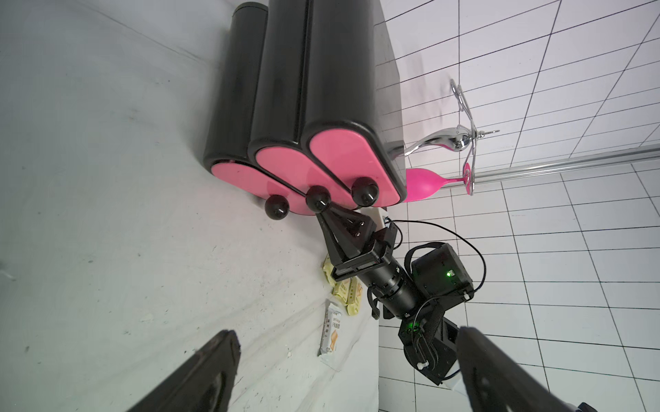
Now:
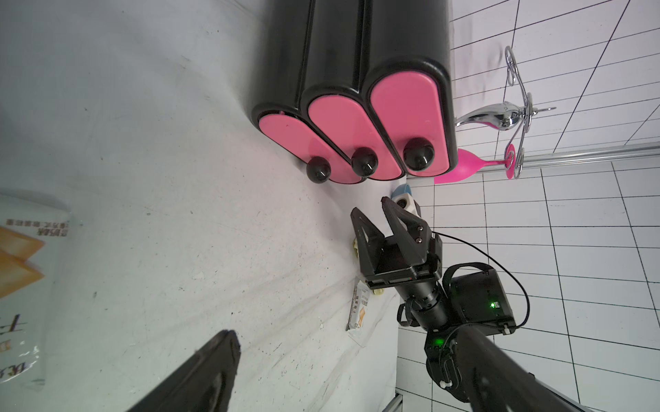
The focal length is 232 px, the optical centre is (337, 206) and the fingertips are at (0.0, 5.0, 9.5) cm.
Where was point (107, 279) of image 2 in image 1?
[40, 332]
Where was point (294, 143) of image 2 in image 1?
[251, 184]
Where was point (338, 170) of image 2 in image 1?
[296, 205]
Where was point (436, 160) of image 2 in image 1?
[383, 195]
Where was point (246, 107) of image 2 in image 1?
[198, 153]
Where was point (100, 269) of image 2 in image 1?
[33, 322]
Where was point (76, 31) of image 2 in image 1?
[11, 93]
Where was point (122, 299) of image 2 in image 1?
[58, 351]
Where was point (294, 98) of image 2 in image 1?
[242, 149]
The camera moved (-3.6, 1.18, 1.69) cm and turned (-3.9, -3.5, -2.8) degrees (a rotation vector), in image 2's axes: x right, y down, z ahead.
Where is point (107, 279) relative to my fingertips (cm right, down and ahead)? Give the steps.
In image 1: (40, 332)
Lens distortion: small
Corrected for the turn = (40, 332) rotated by (3.9, 3.5, 2.8) degrees = (78, 292)
Disparity in x = 78 - 107 = -29 px
Pixels from centre = 78 - 337 = -259 px
Depth = (focal length * move right - pixels from centre * move ahead) / disparity = (232 * (-3.6) - (-259) * 1.69) / (-29) = (-835.2 - (-437.71)) / (-29) = -397.49 / (-29) = 13.7 cm
Right of the camera ~ -13.7 cm
Down from the camera ~ 4.1 cm
Offset = (right, down, depth) - fingertips = (-13.7, 4.1, 13.7) - (0.0, 5.0, 9.5) = (-13.7, -0.9, 4.2) cm
Is that point where the fingertips would close? no
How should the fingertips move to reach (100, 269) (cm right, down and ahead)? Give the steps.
In image 1: (33, 322)
Lens distortion: small
Corrected for the turn = (33, 322) rotated by (3.9, 3.5, 2.8) degrees = (72, 282)
Disparity in x = 72 - 100 = -28 px
Pixels from centre = 72 - 337 = -265 px
Depth = (focal length * move right - pixels from centre * move ahead) / disparity = (232 * (-3.6) - (-265) * 1.69) / (-28) = (-835.2 - (-447.85)) / (-28) = -387.35 / (-28) = 13.8 cm
Right of the camera ~ -14.2 cm
Down from the camera ~ 3.5 cm
Offset = (right, down, depth) - fingertips = (-14.2, 3.5, 13.8) - (0.0, 5.0, 9.5) = (-14.2, -1.5, 4.3) cm
Is that point where the fingertips would close? no
